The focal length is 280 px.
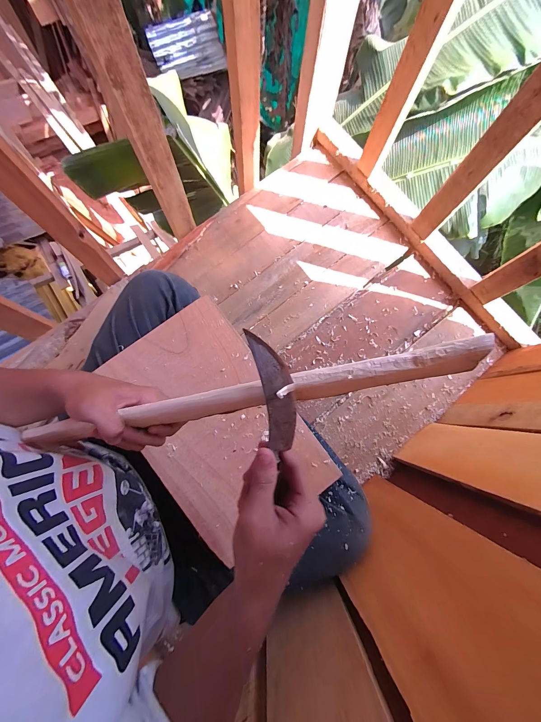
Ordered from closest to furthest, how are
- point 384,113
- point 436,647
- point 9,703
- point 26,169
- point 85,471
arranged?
point 9,703, point 436,647, point 85,471, point 26,169, point 384,113

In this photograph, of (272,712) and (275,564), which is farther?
(272,712)

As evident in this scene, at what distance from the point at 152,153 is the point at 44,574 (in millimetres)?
585

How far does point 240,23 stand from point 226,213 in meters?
0.319

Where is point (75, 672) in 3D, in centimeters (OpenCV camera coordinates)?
(-13.7, 21.8, 19.7)

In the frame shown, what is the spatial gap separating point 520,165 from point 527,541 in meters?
1.441

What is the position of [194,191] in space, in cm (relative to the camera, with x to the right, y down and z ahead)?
(-27.1, -60.4, 100.4)

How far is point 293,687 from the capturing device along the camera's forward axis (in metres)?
0.324

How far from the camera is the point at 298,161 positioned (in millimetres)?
740

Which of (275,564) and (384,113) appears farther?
(384,113)

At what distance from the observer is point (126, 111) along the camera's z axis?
16.18 inches

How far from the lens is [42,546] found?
0.234 metres

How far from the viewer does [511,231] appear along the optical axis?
1.330 m

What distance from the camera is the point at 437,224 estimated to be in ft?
2.026

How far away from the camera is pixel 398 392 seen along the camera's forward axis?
0.636 m

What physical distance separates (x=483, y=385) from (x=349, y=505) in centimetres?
42.4

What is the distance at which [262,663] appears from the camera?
1.258 ft

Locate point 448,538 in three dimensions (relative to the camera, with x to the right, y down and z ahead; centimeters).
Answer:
(21.4, 21.4, 34.0)

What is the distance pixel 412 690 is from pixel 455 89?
5.368ft

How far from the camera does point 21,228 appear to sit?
64.20 inches

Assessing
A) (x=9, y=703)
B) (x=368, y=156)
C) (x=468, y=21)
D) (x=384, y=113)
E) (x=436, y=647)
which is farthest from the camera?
(x=468, y=21)

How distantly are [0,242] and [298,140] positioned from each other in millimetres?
1819

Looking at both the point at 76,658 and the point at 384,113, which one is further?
the point at 384,113
